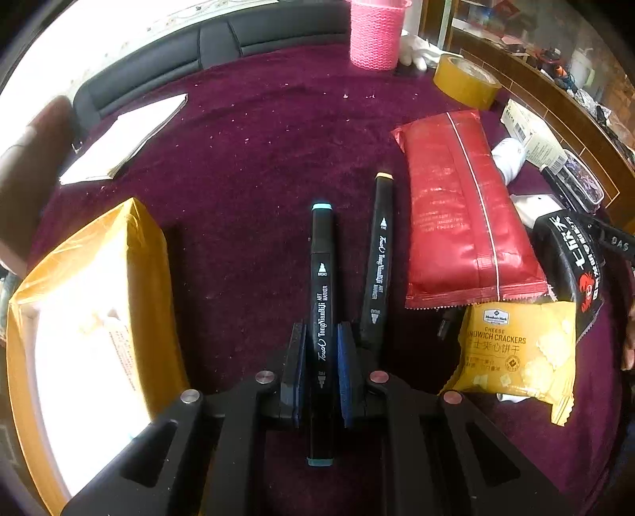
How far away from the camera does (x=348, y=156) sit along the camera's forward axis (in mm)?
178

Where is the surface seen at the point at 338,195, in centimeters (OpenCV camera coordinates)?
(1.3, -5.0, 16.1)

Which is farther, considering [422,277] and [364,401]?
[422,277]

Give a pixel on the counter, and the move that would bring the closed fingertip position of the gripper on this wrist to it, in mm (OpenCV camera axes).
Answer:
(257,130), offset (-57, -164, 68)

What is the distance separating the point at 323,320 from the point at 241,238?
7.5 cm

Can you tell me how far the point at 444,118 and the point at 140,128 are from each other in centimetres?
35.3

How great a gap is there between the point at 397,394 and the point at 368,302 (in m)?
0.054

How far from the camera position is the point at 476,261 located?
0.106 meters

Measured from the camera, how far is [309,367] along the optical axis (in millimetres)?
104

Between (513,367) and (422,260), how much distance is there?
0.246 feet

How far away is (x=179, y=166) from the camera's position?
18.3cm

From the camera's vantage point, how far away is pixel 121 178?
0.185 meters

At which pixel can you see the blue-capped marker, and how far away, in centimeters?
[322,285], 12.2 centimeters

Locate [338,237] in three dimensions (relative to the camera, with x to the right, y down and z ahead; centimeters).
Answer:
(1.2, -1.9, 14.6)

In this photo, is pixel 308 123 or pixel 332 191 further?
pixel 308 123

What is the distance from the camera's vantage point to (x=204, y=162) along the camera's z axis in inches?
7.18

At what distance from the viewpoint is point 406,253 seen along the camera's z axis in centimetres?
14.1

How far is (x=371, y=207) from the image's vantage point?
156mm
